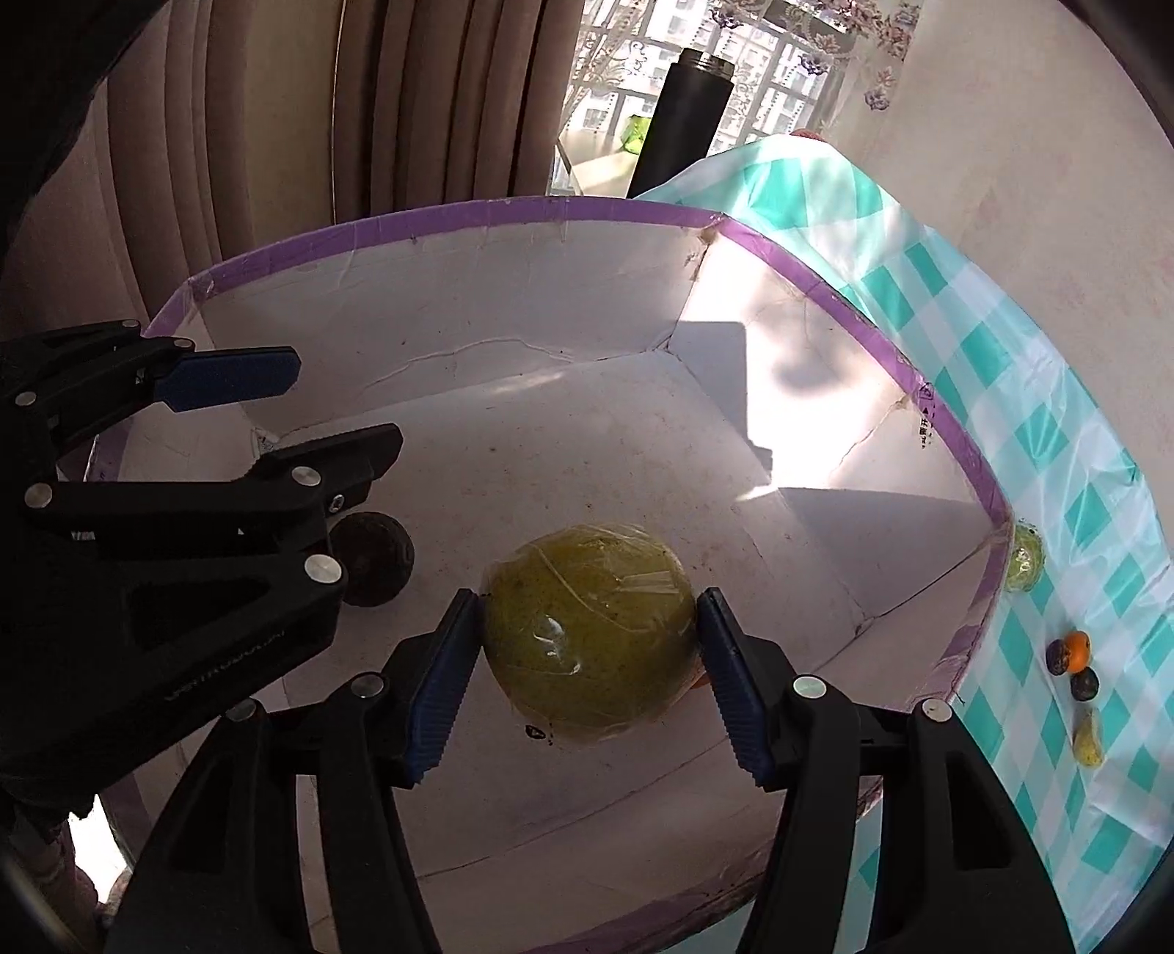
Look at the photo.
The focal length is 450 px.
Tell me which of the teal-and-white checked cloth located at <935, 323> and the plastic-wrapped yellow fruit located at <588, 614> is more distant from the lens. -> the teal-and-white checked cloth
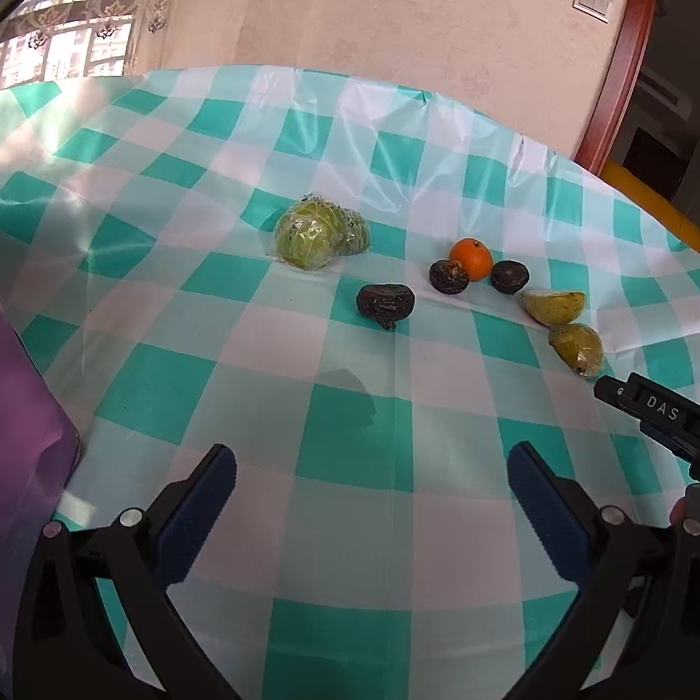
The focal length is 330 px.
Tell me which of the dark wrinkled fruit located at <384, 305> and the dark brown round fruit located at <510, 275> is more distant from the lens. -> the dark brown round fruit
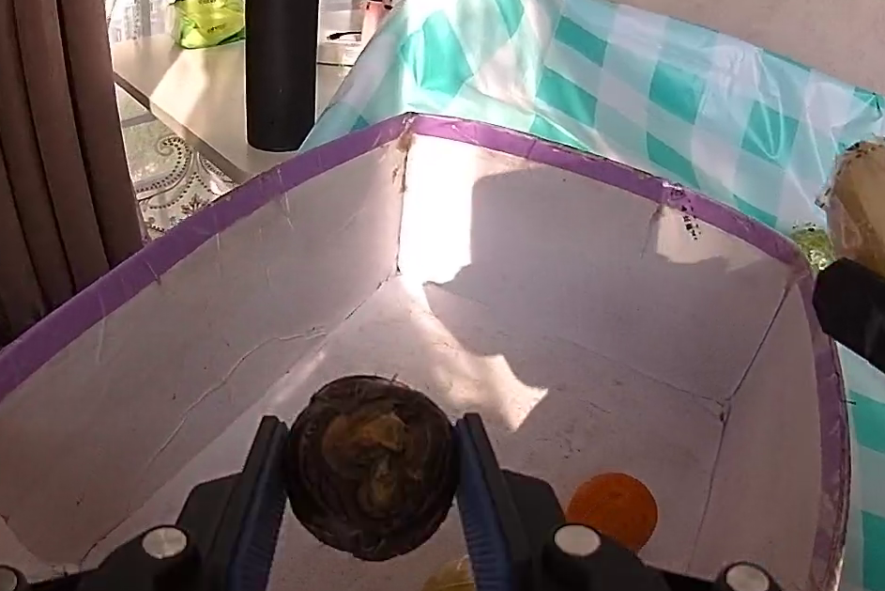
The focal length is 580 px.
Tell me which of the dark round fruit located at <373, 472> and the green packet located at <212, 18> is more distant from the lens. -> the green packet
